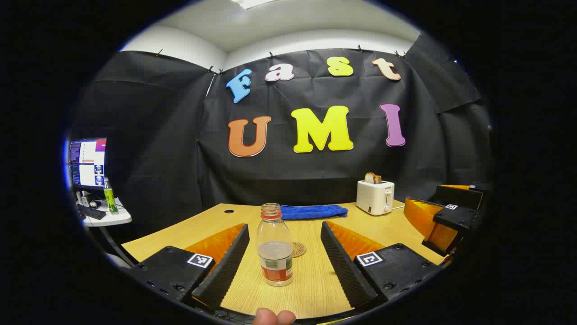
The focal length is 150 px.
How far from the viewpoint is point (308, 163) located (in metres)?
0.739

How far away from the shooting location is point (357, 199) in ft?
2.092

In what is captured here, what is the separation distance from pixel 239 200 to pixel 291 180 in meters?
0.361

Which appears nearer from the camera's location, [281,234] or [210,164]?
[281,234]

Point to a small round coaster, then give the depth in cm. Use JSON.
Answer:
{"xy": [298, 249], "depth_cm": 32.0}

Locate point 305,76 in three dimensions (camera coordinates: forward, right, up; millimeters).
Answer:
(776, 114, 666)

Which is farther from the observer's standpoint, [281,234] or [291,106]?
[291,106]

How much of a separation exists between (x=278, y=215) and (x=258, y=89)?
37.90 inches

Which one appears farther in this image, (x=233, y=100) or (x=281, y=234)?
(x=233, y=100)

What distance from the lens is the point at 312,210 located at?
58.3 cm

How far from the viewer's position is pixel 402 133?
0.675 metres

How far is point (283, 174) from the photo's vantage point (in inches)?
29.75

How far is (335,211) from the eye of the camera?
54.5 cm

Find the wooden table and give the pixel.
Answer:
(316, 289)

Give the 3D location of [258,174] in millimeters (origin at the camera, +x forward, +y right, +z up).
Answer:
(782, -168, -55)

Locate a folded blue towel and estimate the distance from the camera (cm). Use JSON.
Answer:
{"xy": [313, 211], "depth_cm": 57.6}

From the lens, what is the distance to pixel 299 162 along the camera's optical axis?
74.7cm

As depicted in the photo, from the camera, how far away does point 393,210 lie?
1.659 feet

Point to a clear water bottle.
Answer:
(275, 246)

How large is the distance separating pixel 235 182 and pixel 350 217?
647 mm

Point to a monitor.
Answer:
(88, 162)

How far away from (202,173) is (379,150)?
1.117m

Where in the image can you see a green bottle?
(109,196)
